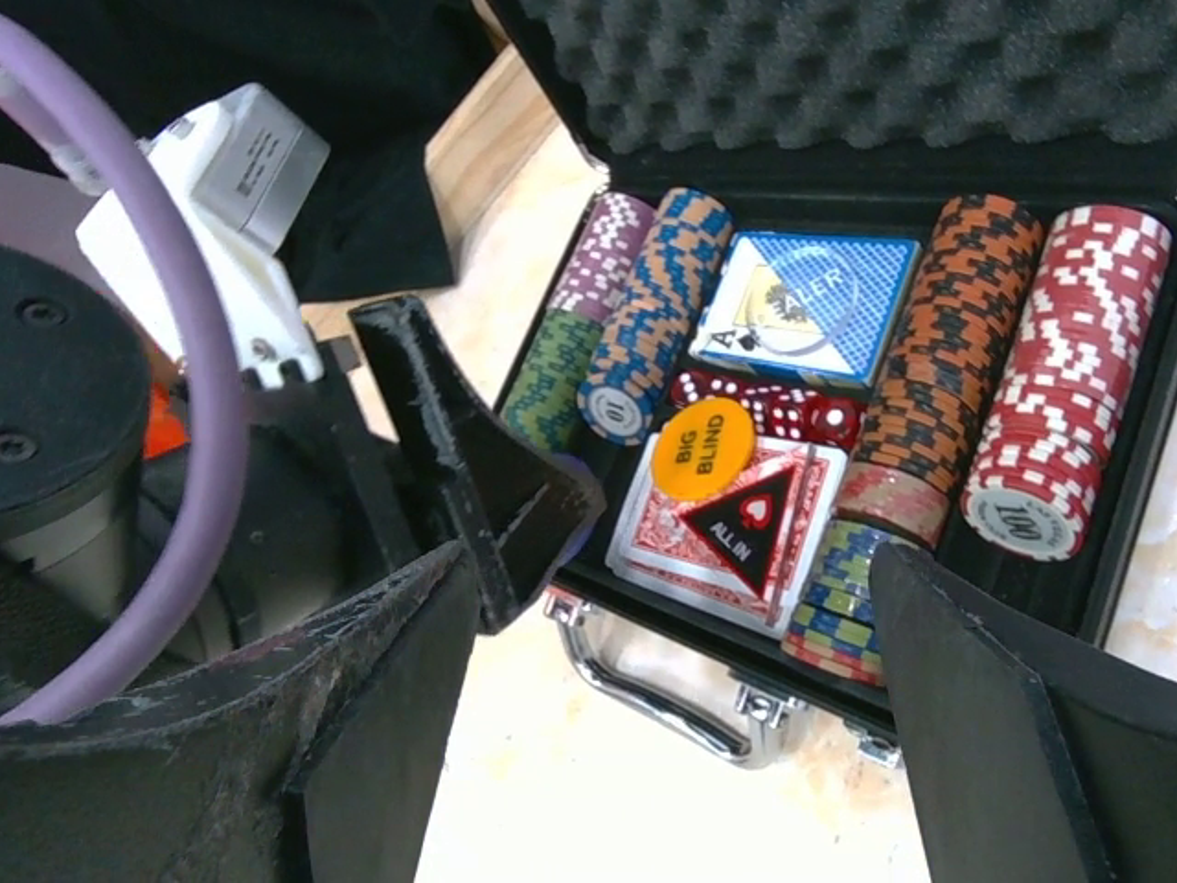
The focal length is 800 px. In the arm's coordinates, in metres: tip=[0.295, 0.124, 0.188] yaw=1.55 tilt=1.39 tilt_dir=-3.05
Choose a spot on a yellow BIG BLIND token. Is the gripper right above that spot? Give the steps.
Yellow BIG BLIND token: pixel (707, 440)
Spot straight below the gripper: (938, 706)
Error right in the image ≈ -0.069 m
Error up in the image ≈ 0.107 m
Image right, in the arm's axes = (cos(yaw), sin(yaw)) = (cos(1.55), sin(1.55)) = (0.021, 1.000)
Image up, in the arm's axes = (-sin(yaw), cos(yaw)) = (-1.000, 0.021)
Move = error right × image right + error up × image up = -0.069 × (0.021, 1.000) + 0.107 × (-1.000, 0.021) = (-0.108, -0.067) m
Target = tip + move = (0.295, 0.124) + (-0.108, -0.067) = (0.187, 0.057) m
Distance to move = √((-0.108)² + (-0.067)²) = 0.127 m
Lined up (within 0.02 m)? 0.127 ≥ 0.02, so no
